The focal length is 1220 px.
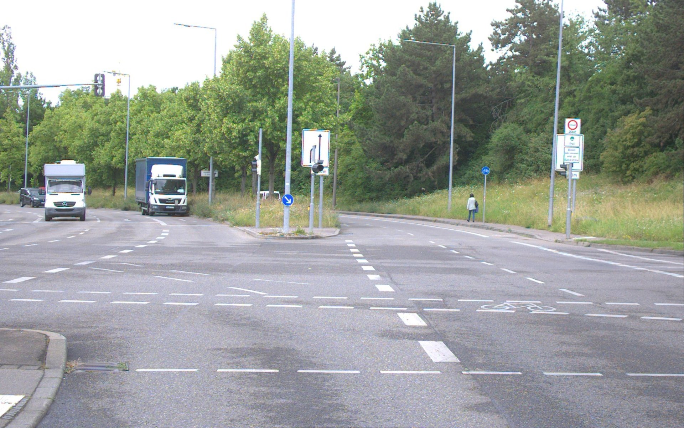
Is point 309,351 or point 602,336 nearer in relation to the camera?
point 309,351

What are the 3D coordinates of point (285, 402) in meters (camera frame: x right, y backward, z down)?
(-0.39, -8.86, 1.39)

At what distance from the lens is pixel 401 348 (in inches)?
477

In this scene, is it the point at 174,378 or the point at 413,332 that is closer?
the point at 174,378

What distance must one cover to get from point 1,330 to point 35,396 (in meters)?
3.61

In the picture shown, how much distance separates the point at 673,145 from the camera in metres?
72.1

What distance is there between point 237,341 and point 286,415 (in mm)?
3943

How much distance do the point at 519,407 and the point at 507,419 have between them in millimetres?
547

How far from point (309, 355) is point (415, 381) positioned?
1784 millimetres

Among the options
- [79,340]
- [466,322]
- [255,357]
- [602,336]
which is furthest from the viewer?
[466,322]

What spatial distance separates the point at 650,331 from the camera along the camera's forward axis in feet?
45.7

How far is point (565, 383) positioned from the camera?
988cm

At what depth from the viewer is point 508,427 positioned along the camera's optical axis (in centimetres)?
808

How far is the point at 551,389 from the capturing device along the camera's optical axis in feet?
31.6

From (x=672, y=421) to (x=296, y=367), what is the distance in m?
3.54

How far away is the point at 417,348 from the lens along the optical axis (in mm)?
11939

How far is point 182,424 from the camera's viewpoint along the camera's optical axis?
796 cm

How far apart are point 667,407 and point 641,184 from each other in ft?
208

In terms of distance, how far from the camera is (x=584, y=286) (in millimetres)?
21668

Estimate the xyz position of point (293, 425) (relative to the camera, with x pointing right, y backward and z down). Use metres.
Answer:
(-0.30, -7.98, 1.40)

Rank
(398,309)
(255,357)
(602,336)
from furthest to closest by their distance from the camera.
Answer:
(398,309)
(602,336)
(255,357)

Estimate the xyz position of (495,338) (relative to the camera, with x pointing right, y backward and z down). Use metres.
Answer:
(1.64, -12.88, 1.35)

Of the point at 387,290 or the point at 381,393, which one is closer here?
the point at 381,393
